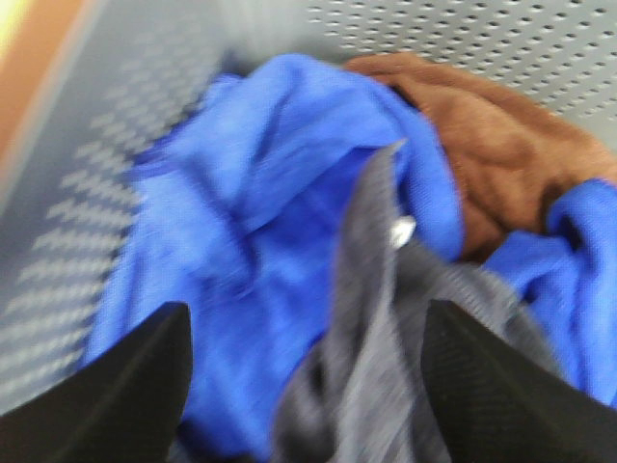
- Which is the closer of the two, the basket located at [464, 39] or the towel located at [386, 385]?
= towel
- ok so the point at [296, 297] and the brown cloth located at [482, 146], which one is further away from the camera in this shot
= brown cloth located at [482, 146]
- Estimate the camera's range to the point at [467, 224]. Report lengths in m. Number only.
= 0.237
